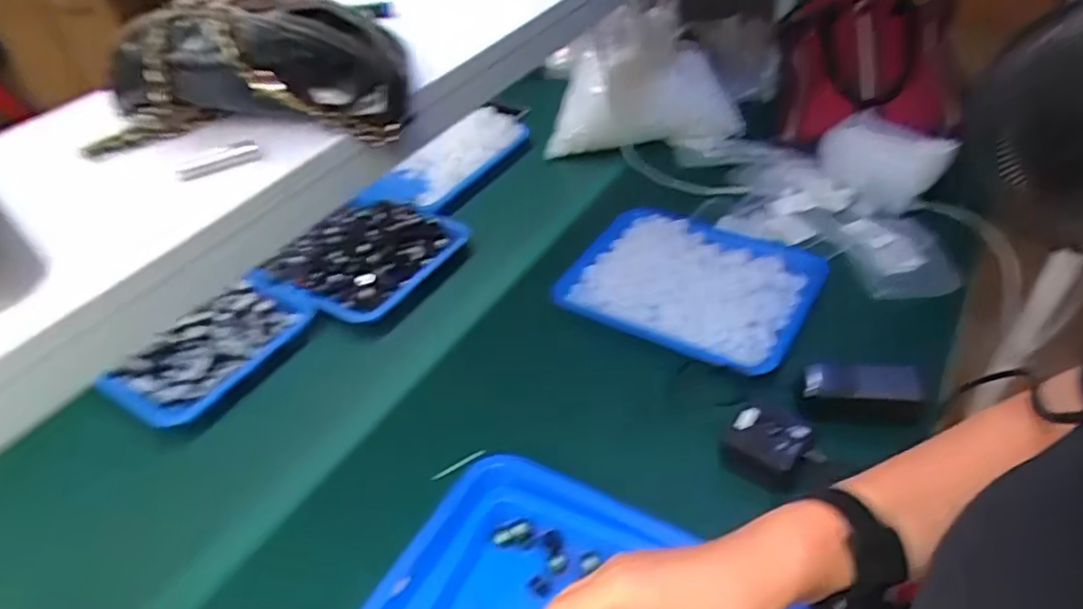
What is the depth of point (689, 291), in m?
0.890
